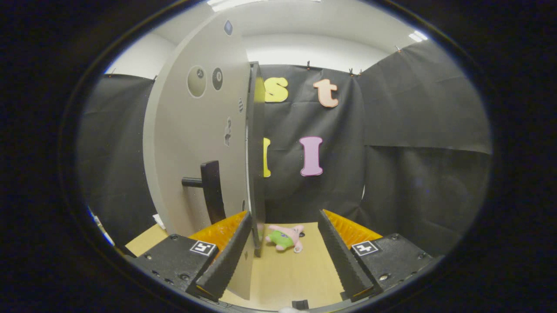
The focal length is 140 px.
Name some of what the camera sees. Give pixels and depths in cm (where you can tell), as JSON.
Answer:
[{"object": "dark handle", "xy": [212, 191]}, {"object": "wooden table", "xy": [291, 278]}, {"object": "door", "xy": [198, 144]}, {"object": "small pink-and-green plush toy", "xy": [286, 237], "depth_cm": 61.1}]

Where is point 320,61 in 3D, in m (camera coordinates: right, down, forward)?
(0.332, -1.022, 0.912)

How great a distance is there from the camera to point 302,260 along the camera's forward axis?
527 millimetres

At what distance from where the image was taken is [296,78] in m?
0.927

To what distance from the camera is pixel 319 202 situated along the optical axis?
1.009 metres

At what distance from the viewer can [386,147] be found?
0.760 metres

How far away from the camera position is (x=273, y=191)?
984mm

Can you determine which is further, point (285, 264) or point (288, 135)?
point (288, 135)

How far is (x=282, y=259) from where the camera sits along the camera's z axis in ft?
1.758

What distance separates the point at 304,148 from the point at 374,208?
72.8 cm

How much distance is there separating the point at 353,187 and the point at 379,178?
22.6 centimetres

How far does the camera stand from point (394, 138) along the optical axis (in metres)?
0.666

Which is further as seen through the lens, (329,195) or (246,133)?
(329,195)

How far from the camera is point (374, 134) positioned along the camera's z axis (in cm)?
83.7

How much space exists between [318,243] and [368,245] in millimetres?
760

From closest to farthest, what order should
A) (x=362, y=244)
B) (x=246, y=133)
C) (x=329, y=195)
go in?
(x=362, y=244)
(x=246, y=133)
(x=329, y=195)

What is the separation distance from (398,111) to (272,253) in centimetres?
115.5

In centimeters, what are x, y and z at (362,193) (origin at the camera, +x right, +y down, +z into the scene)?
(62.9, 28.3, 98.8)
